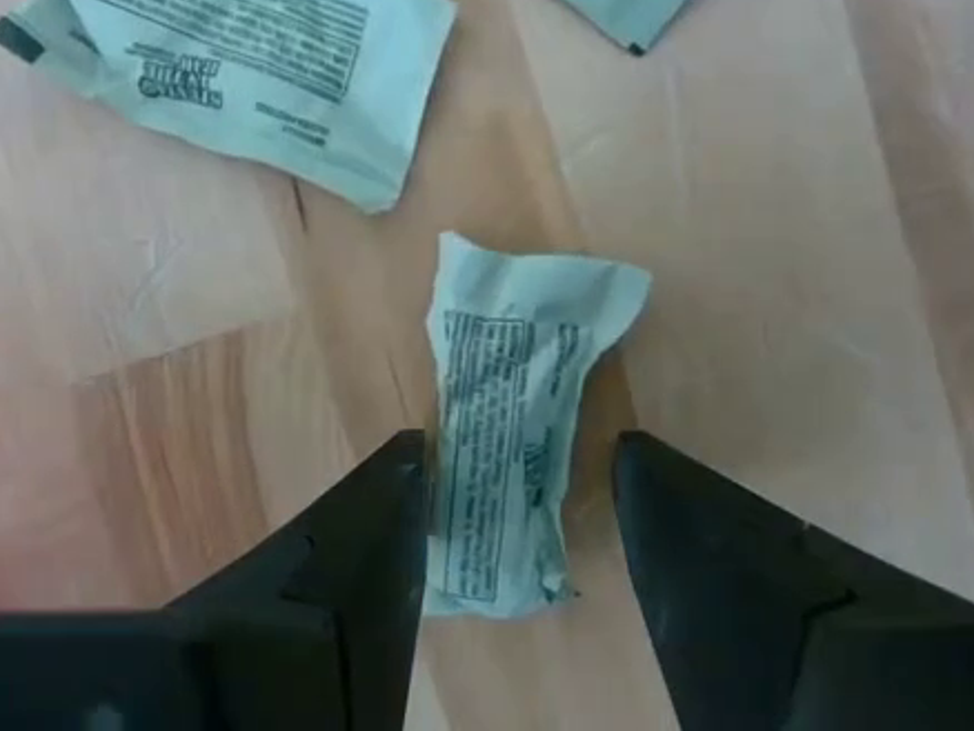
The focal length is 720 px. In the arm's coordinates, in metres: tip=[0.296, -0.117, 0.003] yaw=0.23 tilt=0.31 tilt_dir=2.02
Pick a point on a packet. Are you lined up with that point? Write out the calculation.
Packet: at (530, 312)
Spot straight below the gripper: (526, 463)
Offset right in the image ≈ 0.000 m
Offset up in the image ≈ 0.024 m
Image right, in the arm's axes = (cos(yaw), sin(yaw)) = (cos(0.23), sin(0.23)) = (0.974, 0.228)
Image up, in the arm's axes = (-sin(yaw), cos(yaw)) = (-0.228, 0.974)
Move = offset right · image right + offset up · image up = 0.000 · (0.974, 0.228) + 0.024 · (-0.228, 0.974) = (-0.005, 0.023) m
New position = tip + move = (0.296, -0.117) + (-0.005, 0.023) = (0.291, -0.094) m
Length of the move = √((-0.005)² + 0.023²) = 0.024 m
Lined up (within 0.02 m)? 0.024 ≥ 0.02, so no
